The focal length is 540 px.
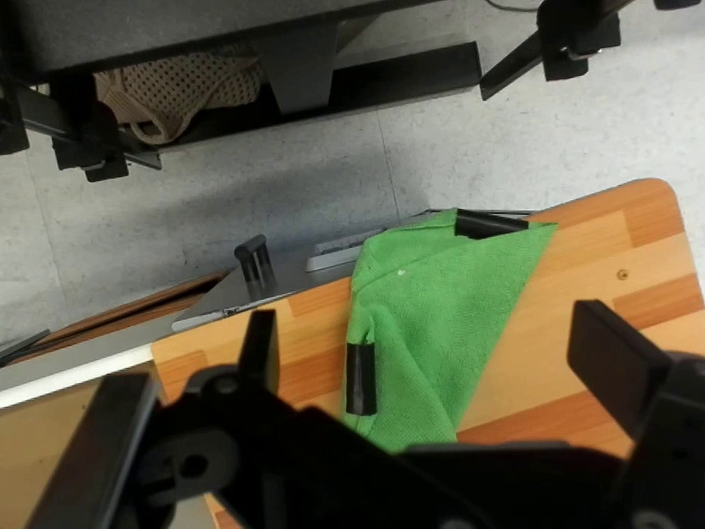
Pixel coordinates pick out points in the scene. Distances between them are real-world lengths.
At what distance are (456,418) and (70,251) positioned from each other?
799mm

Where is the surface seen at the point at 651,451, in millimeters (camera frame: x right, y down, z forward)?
(47, 29, 85)

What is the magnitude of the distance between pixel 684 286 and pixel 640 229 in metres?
0.050

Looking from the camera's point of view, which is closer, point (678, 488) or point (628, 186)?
point (678, 488)

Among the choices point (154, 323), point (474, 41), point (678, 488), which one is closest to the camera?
point (678, 488)

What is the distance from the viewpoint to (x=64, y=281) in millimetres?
927

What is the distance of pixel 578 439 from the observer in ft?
1.254

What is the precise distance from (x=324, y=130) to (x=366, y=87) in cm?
9.7

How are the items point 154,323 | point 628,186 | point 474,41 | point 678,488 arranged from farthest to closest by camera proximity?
1. point 474,41
2. point 154,323
3. point 628,186
4. point 678,488

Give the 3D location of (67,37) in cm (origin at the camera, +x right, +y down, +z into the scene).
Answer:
(-11.7, -9.3, 22.0)

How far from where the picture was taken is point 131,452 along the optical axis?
3.59 inches

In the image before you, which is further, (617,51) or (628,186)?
(617,51)

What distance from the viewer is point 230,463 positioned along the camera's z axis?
4.42 inches

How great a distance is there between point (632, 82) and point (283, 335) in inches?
30.97

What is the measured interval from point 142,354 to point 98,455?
0.345 meters

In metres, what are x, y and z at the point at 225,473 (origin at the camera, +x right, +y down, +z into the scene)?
(-0.027, 0.045, 0.114)

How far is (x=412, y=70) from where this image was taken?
862mm

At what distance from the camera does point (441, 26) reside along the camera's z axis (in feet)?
2.891

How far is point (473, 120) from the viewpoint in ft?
2.940

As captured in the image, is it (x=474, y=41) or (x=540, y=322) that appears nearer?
(x=540, y=322)

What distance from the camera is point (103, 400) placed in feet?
0.342

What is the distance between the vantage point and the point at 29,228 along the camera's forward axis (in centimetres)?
91.4

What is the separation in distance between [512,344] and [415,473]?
1.019ft
